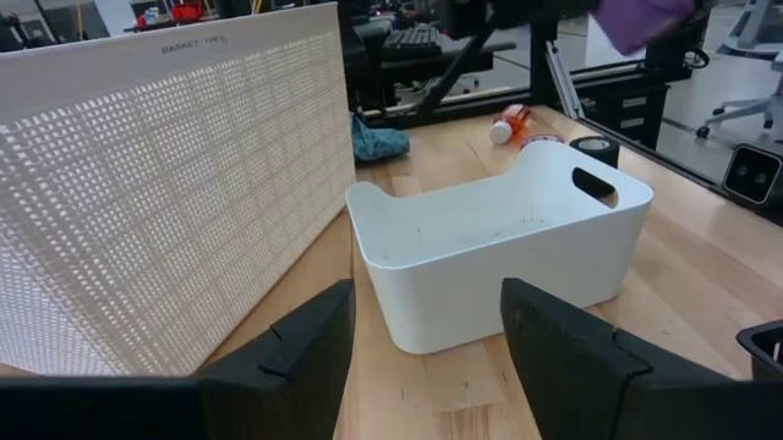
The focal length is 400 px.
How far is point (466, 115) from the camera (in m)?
0.730
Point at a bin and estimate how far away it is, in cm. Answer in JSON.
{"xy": [502, 245], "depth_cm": 23.5}
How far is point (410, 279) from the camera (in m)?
0.231
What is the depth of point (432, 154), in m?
0.599
